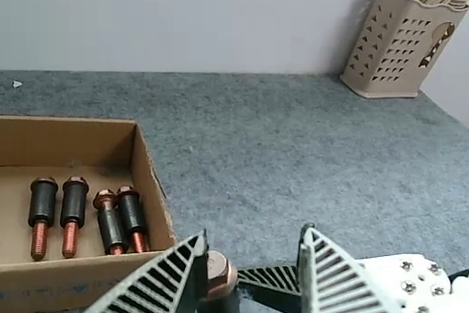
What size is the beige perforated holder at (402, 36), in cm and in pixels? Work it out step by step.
Actual size ≈ 15.0 cm
Edges: (380, 96), (421, 3)
Size in pixels = √((421 − 380)² + (96 − 3)²) = 102 px
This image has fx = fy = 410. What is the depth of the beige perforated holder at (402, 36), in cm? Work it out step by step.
Depth = focal length × actual size / size in pixels = 410 × 15.0 / 102 = 60.3 cm
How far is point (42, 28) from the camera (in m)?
0.46
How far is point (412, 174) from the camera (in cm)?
53.4
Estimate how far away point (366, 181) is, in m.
0.49
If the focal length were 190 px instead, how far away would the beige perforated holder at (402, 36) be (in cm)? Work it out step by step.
Depth = focal length × actual size / size in pixels = 190 × 15.0 / 102 = 27.9 cm
